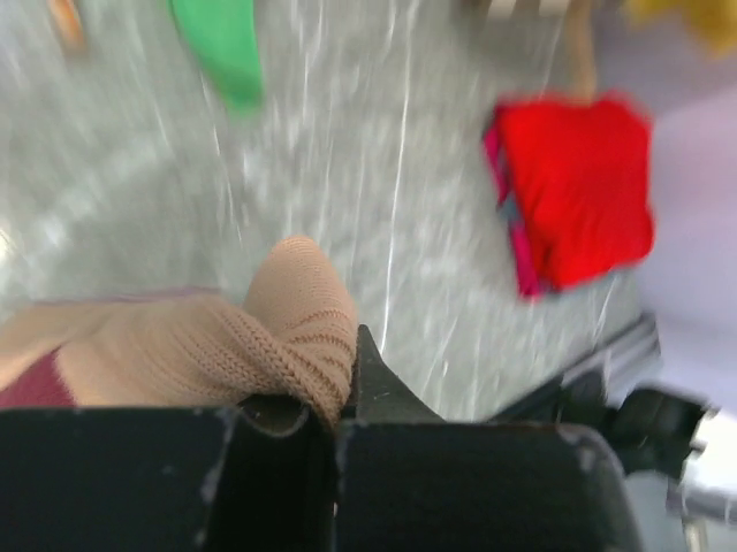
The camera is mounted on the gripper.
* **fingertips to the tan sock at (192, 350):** 6.6 cm
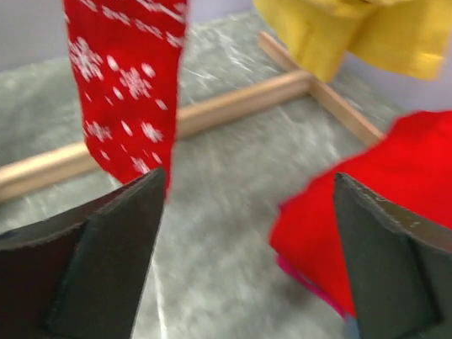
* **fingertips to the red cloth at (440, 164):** 27.9 cm
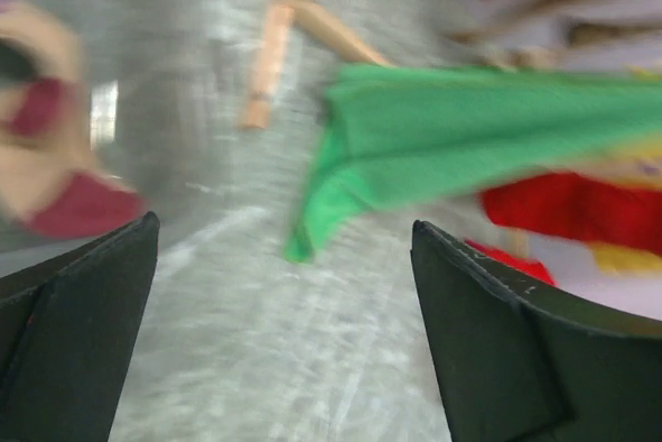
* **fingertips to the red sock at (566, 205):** 43.1 cm
